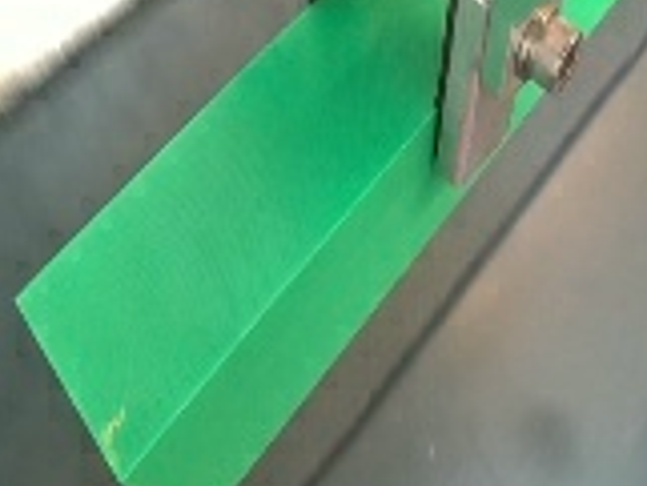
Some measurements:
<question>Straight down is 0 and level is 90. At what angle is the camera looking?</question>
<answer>34°</answer>
